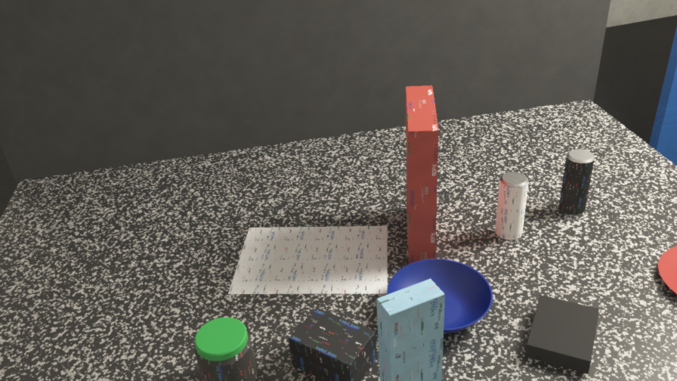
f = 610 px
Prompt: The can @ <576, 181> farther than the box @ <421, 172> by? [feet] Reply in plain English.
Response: Behind the box @ <421, 172>, at a greater camera distance, sits the can @ <576, 181>, by 0.5ft.

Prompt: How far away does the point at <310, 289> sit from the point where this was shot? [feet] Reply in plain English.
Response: Relative to the camera, the point at <310, 289> sits at a depth of 3.7ft.

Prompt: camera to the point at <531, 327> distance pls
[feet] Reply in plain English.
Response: The depth of the point at <531, 327> is 3.2ft.

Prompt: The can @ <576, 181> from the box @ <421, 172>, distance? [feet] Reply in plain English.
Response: Measured in 3D, the distance from the can @ <576, 181> to the box @ <421, 172> is 1.2ft.

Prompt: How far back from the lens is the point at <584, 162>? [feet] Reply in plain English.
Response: The point at <584, 162> is at a depth of 4.0ft.

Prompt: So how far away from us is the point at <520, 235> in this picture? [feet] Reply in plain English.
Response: From the lens, the point at <520, 235> is about 4.0ft away.

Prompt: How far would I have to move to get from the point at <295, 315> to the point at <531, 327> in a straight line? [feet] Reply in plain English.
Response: The straight-line distance between the point at <295, 315> and the point at <531, 327> is 1.3ft.

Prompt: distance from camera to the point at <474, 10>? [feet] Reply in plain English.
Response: Along the camera's viewing axis, the point at <474, 10> is 5.1ft out.

